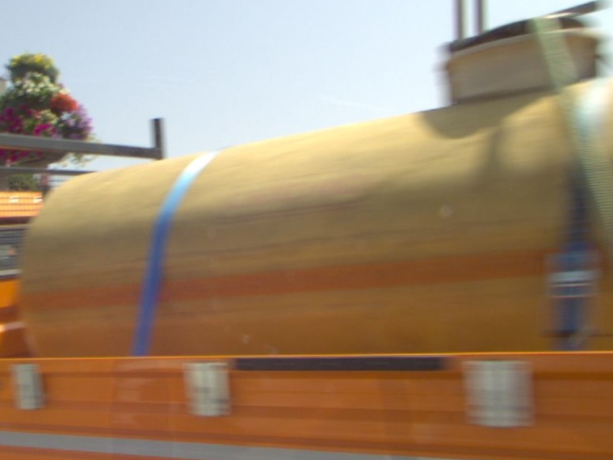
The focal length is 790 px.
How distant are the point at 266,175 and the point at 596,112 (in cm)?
104

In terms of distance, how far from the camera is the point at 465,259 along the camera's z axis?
249 cm

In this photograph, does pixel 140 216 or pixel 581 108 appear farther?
pixel 140 216

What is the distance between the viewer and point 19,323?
378 cm

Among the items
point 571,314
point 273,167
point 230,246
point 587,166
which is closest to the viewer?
point 571,314

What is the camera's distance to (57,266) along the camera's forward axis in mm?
3079

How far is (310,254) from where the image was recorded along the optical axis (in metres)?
2.68

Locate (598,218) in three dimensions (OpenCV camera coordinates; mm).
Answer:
(769, -18, 2364)

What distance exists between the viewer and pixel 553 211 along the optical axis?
243 cm

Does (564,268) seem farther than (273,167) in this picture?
No

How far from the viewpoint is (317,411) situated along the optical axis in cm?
219

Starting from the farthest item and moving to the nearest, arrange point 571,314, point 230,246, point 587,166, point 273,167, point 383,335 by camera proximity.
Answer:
point 273,167 > point 230,246 > point 383,335 > point 587,166 > point 571,314

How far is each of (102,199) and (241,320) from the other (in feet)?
2.79

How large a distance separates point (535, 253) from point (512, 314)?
7.2 inches

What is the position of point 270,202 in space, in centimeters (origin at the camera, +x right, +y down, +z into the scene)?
(-13, -9, 282)

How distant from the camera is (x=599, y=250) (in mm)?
2354

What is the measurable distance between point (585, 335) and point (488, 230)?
42 cm

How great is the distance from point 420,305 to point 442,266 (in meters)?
0.13

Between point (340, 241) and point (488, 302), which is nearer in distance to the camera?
point (488, 302)

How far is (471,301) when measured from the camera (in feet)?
8.22

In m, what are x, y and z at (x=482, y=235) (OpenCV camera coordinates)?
(0.50, 0.02, 2.47)

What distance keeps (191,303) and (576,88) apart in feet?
4.42

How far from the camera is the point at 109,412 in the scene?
247 cm
